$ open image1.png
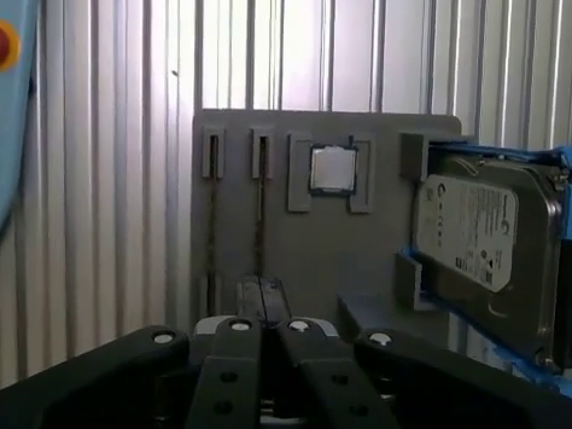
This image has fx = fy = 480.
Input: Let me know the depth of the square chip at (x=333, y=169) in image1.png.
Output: About 35.5 centimetres.
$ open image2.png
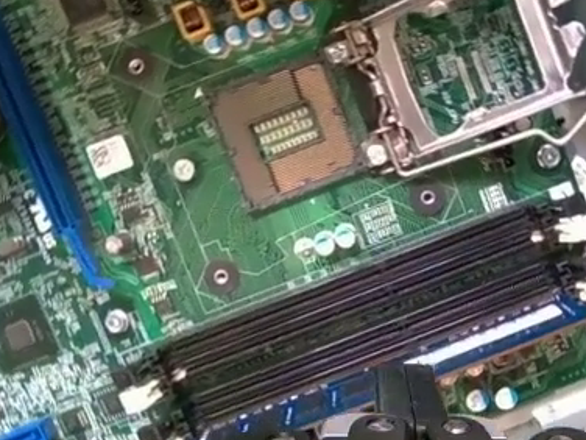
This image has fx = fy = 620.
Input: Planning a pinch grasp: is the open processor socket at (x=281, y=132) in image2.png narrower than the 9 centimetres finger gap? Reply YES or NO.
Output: YES.
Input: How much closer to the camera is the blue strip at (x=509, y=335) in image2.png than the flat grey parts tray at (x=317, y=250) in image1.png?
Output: 18.7 centimetres.
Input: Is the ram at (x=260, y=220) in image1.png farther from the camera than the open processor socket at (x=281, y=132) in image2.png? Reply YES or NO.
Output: YES.
